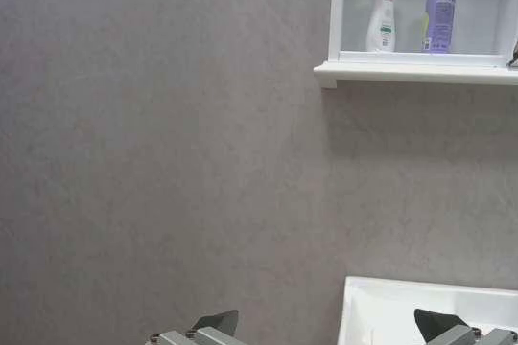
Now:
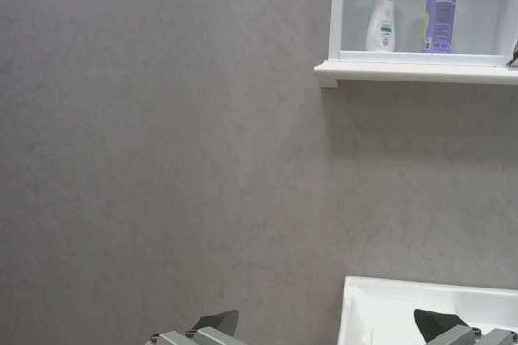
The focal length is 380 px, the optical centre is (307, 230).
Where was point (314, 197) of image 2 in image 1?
[314, 198]
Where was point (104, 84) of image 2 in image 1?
[104, 85]
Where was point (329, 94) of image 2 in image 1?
[329, 94]
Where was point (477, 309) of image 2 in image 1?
[477, 309]
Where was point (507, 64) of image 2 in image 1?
[507, 64]
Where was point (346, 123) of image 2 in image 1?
[346, 123]
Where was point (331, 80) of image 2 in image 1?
[331, 81]
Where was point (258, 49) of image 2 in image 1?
[258, 49]
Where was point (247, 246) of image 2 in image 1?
[247, 247]
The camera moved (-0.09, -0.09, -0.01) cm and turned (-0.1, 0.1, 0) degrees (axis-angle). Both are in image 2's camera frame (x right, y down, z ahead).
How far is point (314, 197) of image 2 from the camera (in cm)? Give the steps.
Match in image 1: (314, 198)
Lens distortion: small
Corrected for the turn = (314, 198) rotated by (0.1, -0.1, 0) degrees = (313, 197)
Shift in x = 313 - 314 = -1 px, too small to triangulate
Estimated depth ≈ 74.6 cm
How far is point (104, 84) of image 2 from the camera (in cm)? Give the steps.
Match in image 1: (104, 85)
Lens distortion: small
Corrected for the turn = (104, 85) rotated by (0.1, -0.1, 0) degrees = (103, 84)
Shift in x = 103 - 104 = -1 px, too small to triangulate
Estimated depth ≈ 75.0 cm
